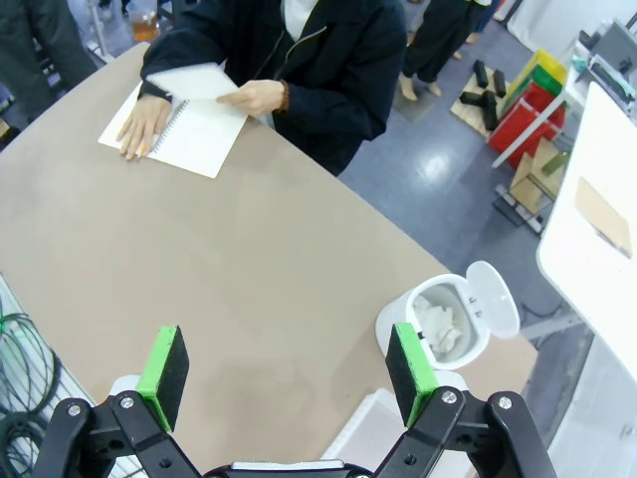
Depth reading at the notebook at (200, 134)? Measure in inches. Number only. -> 26.6
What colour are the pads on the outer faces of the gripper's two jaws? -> Bright green
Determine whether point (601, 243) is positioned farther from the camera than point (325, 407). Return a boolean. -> true
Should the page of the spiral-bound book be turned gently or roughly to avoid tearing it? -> Gently
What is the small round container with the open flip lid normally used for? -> It is normally used for holding small bits of rubbish.
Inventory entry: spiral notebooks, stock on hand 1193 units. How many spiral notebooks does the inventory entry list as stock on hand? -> 1193 units
